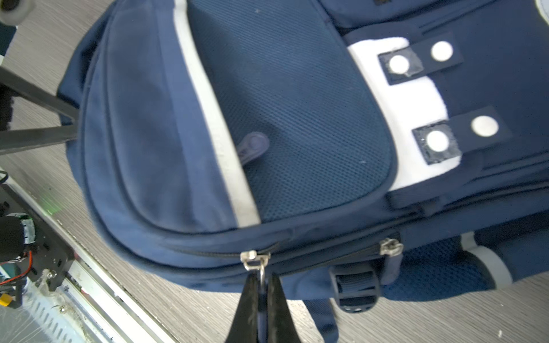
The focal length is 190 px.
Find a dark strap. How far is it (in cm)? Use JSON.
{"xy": [319, 307], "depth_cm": 20.8}
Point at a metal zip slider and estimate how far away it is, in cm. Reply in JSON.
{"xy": [391, 248], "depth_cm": 12.3}
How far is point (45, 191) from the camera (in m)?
0.326
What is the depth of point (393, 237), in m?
0.115
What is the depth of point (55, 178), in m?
0.322
